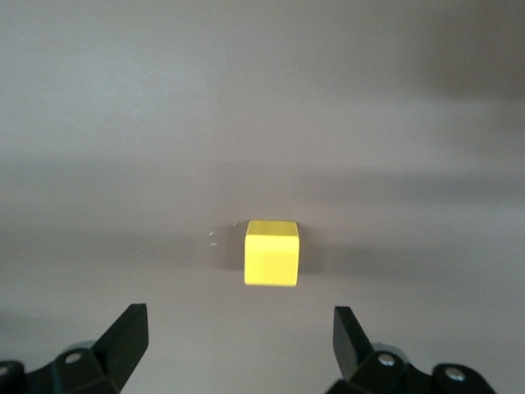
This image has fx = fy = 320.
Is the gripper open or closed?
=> It's open.
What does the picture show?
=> A small cube-like object sits on a plain grey surface, with the two black fingers of a gripper at the bottom corners.
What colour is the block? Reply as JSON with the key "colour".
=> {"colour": "yellow"}
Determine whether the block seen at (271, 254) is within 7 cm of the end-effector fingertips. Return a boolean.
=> false
